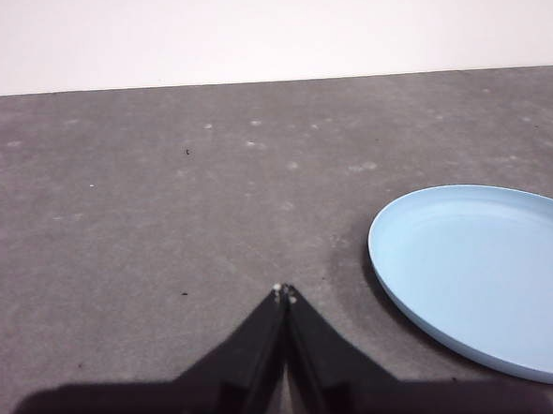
farther of the surface at (37, 54) and the surface at (456, 72): the surface at (456, 72)
the surface at (17, 278) to the surface at (451, 138) straight line: 0.495 meters
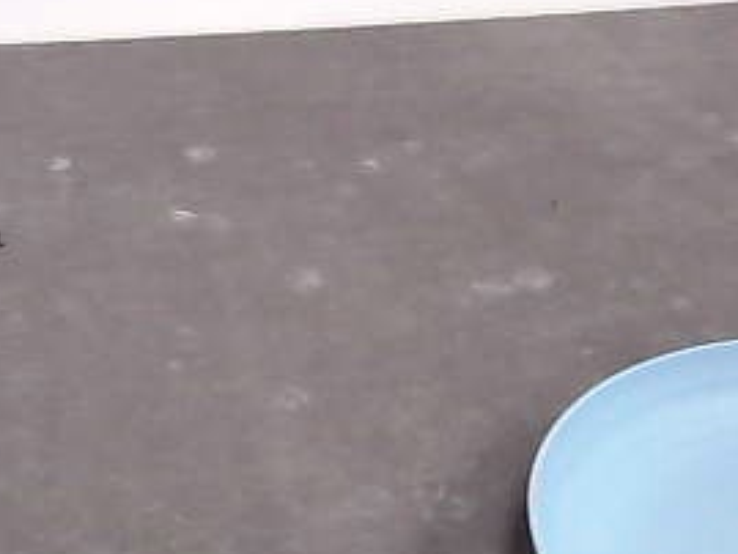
farther of the surface at (698, 525) and the surface at (717, 209): the surface at (717, 209)
the surface at (160, 201) to the surface at (717, 209) straight line: 0.242 meters
